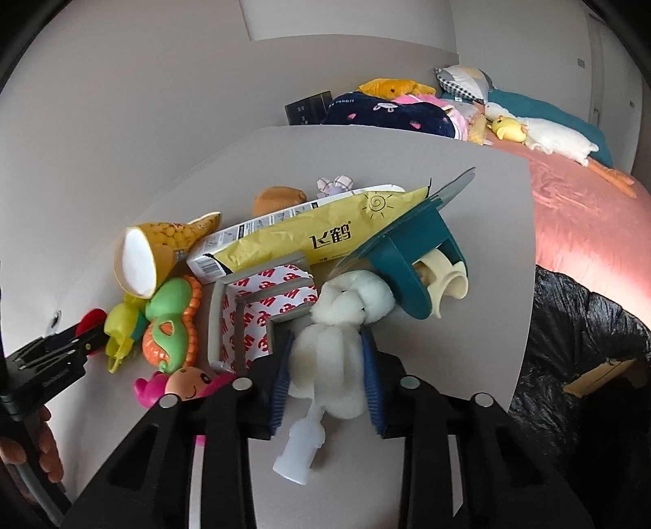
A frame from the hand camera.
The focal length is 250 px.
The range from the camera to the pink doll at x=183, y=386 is 3.6in.
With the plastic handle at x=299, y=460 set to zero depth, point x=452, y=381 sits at 0.9in.
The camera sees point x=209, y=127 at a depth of 14.4in.
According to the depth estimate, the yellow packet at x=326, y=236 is 5.8in from the camera.
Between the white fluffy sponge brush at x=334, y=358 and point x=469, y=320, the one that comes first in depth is the white fluffy sponge brush at x=334, y=358.
